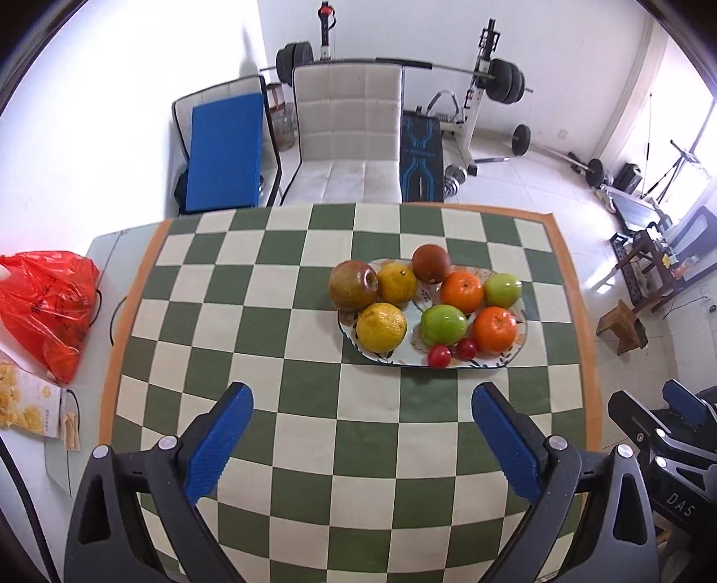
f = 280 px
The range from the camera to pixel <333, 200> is 91.0 cm.
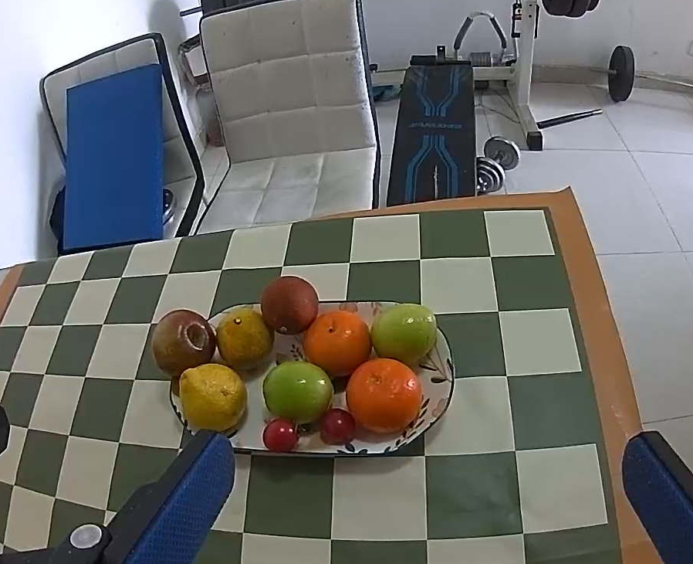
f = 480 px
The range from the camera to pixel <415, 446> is 39.3 cm.
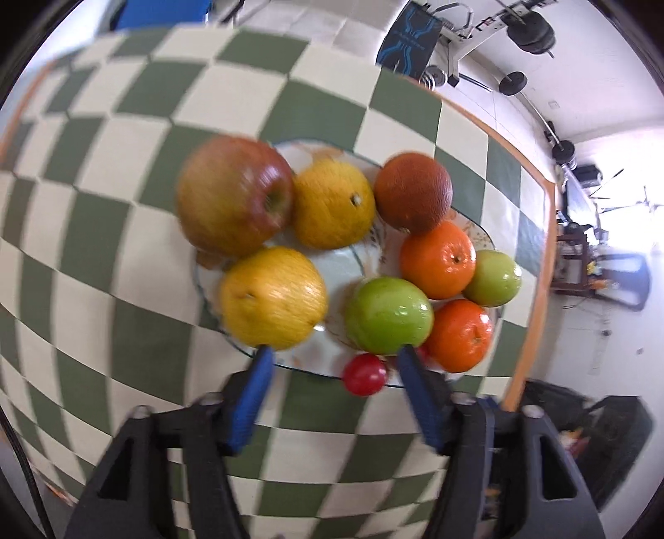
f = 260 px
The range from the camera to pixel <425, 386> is 8.9 cm.
